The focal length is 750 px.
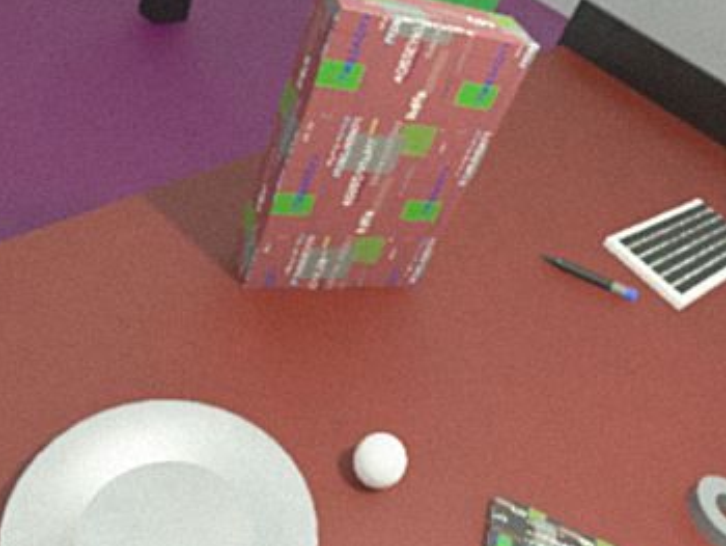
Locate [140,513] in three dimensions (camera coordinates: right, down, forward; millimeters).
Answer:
(-146, 158, 532)

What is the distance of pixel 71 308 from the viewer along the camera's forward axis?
2.103ft

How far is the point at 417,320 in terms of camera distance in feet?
2.52

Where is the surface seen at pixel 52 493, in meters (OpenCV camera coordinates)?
(-0.196, 0.139, 0.516)

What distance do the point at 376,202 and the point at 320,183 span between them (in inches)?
2.51

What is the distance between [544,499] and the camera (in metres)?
0.65

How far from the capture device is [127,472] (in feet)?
1.80

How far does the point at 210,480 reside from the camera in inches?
22.24

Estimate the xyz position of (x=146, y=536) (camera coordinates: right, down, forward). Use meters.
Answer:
(-0.139, 0.170, 0.522)

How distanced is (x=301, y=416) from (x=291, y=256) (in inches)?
5.99

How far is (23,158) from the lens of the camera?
67.40 inches

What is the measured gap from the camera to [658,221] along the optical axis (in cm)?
107.9

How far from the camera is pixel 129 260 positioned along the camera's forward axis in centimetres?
70.0

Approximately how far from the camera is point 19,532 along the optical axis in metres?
0.49
